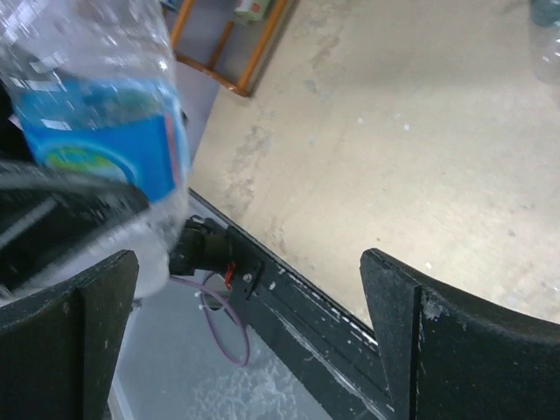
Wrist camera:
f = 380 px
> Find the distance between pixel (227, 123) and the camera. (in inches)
30.2 inches
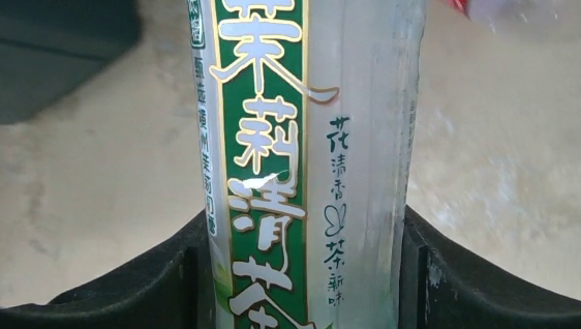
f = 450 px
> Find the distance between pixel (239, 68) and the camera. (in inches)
3.4 inches
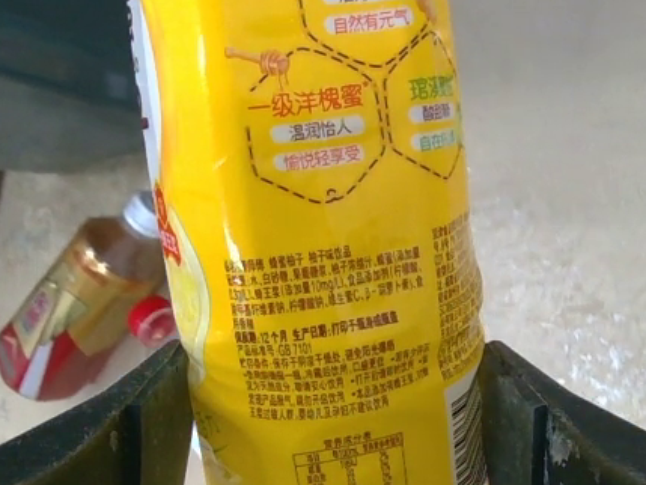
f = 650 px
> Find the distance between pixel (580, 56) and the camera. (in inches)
12.5 inches
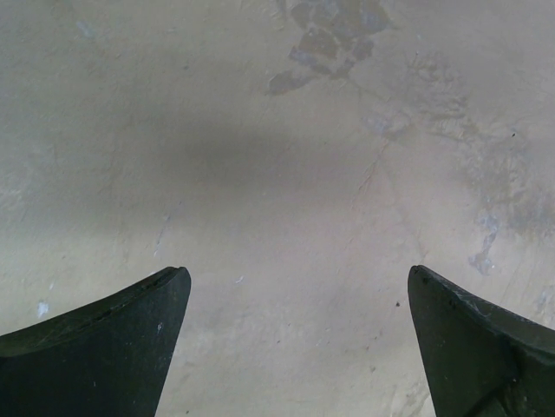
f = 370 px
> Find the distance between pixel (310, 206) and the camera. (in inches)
10.5 inches
